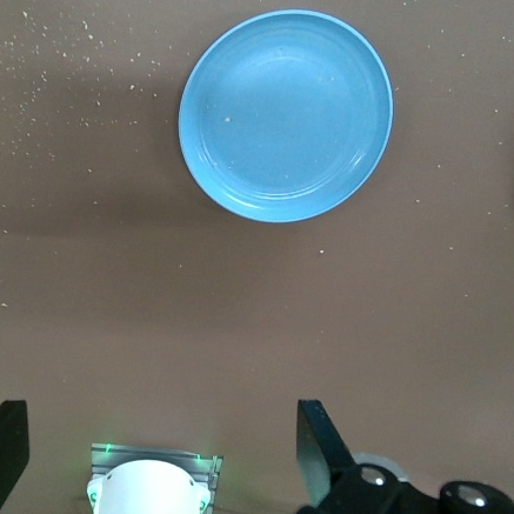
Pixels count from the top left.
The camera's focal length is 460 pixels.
Would a 60 cm advance of the TCP along its approach vector fall short of the blue plate @ <287, 108>?
no

I need to center on the blue plate @ <287, 108>. Shift left or right?
right

I want to point straight at the blue plate @ <287, 108>. In my camera view, up or down?
up

